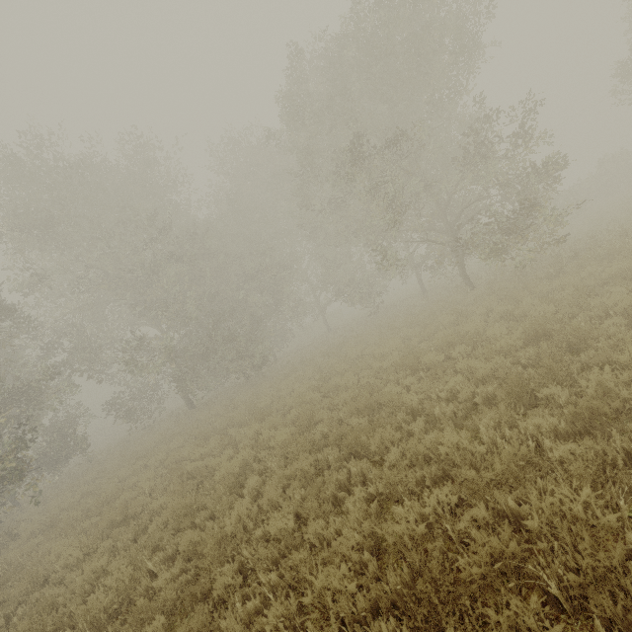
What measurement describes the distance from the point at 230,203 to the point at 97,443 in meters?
29.3

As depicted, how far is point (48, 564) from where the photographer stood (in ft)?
27.5

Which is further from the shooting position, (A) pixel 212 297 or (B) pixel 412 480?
(A) pixel 212 297

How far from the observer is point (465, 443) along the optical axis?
14.4 feet

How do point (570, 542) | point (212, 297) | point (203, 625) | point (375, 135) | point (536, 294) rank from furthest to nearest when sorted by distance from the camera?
point (212, 297)
point (375, 135)
point (536, 294)
point (203, 625)
point (570, 542)

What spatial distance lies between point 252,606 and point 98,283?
1783 cm

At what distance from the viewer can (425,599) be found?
271cm

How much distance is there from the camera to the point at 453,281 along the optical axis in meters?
20.6

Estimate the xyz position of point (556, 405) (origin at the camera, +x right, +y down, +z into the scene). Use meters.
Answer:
(3.81, 1.42, 5.01)

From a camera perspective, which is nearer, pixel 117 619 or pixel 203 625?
pixel 203 625

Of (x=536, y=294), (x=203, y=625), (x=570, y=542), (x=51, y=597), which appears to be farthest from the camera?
(x=536, y=294)

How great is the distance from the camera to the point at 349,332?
22.8m

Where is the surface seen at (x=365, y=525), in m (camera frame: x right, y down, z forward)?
(0.64, 2.71, 4.08)

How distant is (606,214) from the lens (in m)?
18.5

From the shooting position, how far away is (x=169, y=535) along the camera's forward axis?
259 inches

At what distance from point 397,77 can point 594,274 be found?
1077cm

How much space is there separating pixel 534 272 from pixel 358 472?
12560 mm

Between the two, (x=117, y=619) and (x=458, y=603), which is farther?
(x=117, y=619)

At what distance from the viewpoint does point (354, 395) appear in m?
9.11

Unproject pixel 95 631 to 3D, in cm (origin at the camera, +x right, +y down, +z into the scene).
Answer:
(-331, 474, 475)

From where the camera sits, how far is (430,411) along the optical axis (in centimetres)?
632

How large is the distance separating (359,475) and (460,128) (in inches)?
738

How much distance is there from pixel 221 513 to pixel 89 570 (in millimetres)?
2724
